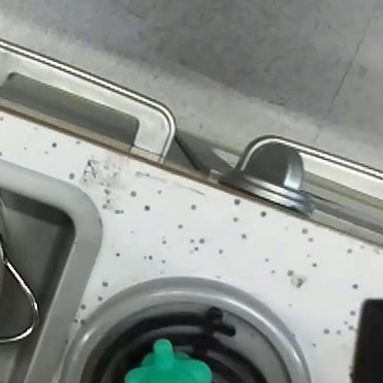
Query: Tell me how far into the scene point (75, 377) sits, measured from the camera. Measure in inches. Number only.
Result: 16.9
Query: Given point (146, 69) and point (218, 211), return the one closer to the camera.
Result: point (218, 211)
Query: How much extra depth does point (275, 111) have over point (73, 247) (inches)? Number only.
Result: 24.0
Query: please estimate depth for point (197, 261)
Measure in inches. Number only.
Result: 17.4
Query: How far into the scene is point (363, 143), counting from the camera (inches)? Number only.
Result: 41.4
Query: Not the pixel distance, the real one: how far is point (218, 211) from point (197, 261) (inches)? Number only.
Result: 1.2
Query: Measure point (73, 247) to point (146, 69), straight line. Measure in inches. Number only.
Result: 24.3
